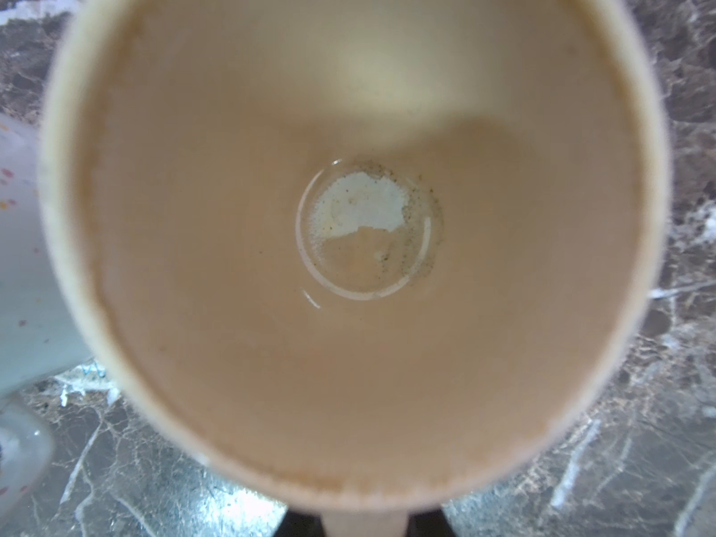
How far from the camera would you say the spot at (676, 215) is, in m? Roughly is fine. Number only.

0.13

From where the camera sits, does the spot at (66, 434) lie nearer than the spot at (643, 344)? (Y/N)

N

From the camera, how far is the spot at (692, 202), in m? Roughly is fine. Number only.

0.13

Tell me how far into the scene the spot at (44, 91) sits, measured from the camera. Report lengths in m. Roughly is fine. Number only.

0.15

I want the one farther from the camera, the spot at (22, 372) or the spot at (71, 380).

spot at (71, 380)

